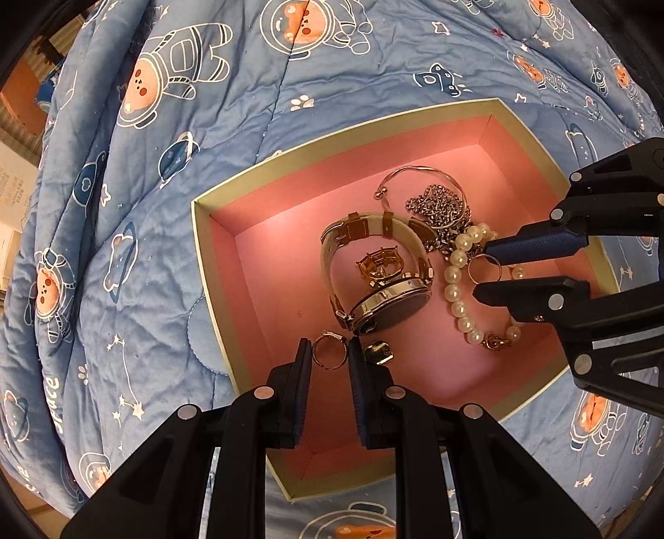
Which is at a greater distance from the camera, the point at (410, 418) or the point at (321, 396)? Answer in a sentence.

Of the point at (410, 418) and the point at (321, 396), the more remote from the camera is the point at (321, 396).

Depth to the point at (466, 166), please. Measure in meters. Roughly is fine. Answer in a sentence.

The camera is separated from the point at (466, 166) by 0.15 m.

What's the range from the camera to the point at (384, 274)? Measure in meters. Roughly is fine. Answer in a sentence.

The z-distance from the camera to the point at (384, 274) is 0.13 m.

